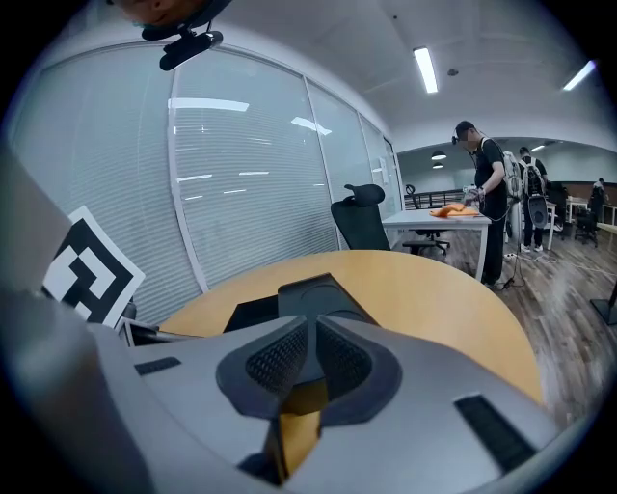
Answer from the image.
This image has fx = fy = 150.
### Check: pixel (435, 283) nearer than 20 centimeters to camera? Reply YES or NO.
NO.

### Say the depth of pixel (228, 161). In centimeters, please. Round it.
The camera is 62 centimeters from pixel (228, 161).

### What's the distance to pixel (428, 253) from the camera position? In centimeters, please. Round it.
About 201 centimeters.

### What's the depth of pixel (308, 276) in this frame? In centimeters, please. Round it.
52 centimeters from the camera.

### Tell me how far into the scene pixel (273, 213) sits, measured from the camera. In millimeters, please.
822 millimeters.

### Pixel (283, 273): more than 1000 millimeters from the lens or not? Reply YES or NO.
NO.

